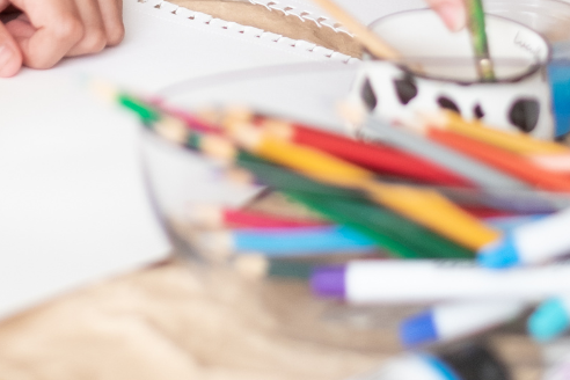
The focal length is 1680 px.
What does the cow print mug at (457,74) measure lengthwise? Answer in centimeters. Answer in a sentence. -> Based on the photo, the length of the cow print mug at (457,74) is estimated at 7.6 cm.
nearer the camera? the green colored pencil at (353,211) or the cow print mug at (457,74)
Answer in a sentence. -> Of the green colored pencil at (353,211) and the cow print mug at (457,74), the shallower in depth is the green colored pencil.
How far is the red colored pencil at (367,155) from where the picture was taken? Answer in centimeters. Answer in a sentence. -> The red colored pencil at (367,155) appears at a camera distance of 60.4 cm.
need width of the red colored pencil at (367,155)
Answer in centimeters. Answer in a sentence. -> The breadth of the red colored pencil at (367,155) is about 0.8 cm.
